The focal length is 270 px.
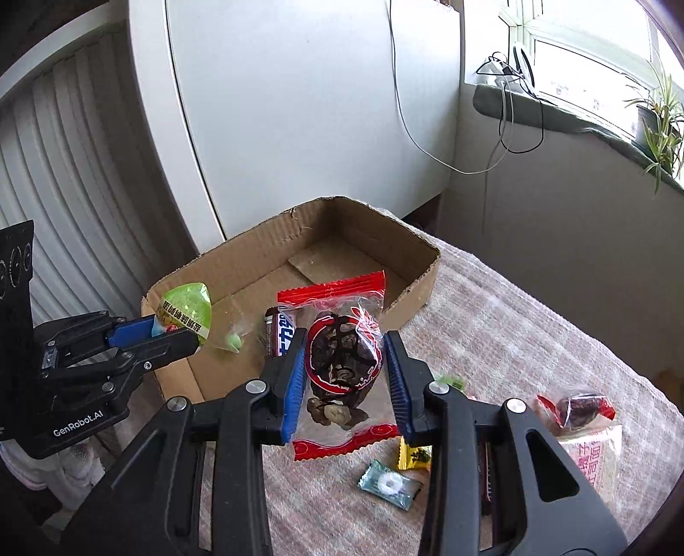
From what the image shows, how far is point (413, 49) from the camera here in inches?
13.32

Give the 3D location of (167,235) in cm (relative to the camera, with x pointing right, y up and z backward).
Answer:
(-29.0, 6.8, -36.9)

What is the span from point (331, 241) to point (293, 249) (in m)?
0.052

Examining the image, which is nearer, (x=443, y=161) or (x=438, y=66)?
(x=438, y=66)

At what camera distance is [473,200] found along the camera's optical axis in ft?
2.120

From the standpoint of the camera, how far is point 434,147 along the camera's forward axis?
54.4 cm

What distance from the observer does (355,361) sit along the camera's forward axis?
10.0 centimetres

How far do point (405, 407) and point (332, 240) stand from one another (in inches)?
11.29

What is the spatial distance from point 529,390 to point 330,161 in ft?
1.281

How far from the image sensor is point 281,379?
84 millimetres

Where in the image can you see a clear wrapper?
[390,484]

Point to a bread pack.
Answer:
(594, 463)

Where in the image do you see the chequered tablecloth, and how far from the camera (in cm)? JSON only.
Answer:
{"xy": [514, 325], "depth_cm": 23.6}

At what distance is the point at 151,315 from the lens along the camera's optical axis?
0.146m

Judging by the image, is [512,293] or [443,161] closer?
[512,293]

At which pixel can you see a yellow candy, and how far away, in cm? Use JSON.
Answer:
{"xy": [414, 456], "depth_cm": 15.9}

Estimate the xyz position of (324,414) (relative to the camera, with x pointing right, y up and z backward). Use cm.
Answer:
(-0.7, -5.4, -9.5)

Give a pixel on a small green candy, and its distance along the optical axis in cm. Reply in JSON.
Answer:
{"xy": [234, 340], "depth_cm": 23.6}

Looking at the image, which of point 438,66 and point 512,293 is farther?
point 438,66

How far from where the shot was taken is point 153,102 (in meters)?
0.162

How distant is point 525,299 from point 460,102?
0.539 meters

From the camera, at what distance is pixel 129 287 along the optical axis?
35.5cm

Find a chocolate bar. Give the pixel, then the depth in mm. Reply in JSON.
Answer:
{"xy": [280, 336], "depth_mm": 225}
